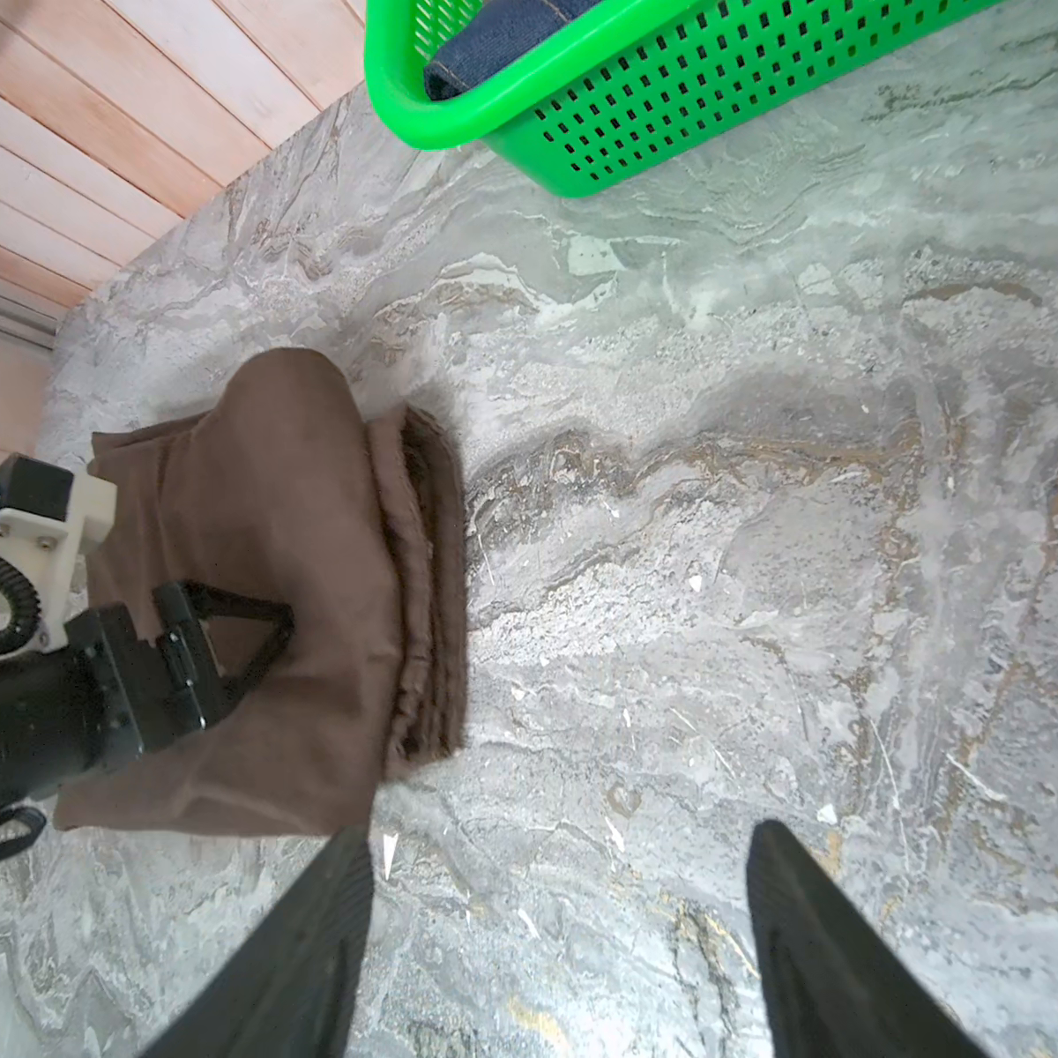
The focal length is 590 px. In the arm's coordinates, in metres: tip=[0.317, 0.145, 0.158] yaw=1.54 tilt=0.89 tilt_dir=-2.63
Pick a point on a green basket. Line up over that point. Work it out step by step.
Green basket: at (649, 75)
Spot straight below the gripper: (763, 761)
Gap right in the image ≈ -0.005 m
Gap up in the image ≈ 0.231 m
Image right, in the arm's axes = (cos(yaw), sin(yaw)) = (cos(1.54), sin(1.54)) = (0.031, 1.000)
Image up, in the arm's axes = (-sin(yaw), cos(yaw)) = (-1.000, 0.031)
Move = gap right · image right + gap up · image up = -0.005 · (0.031, 1.000) + 0.231 · (-1.000, 0.031) = (-0.231, 0.002) m
Target = tip + move = (0.317, 0.145) + (-0.231, 0.002) = (0.086, 0.147) m
Distance to move = √((-0.231)² + 0.002²) = 0.231 m
Lined up to begin with (within 0.02 m)? 0.231 ≥ 0.02, so no
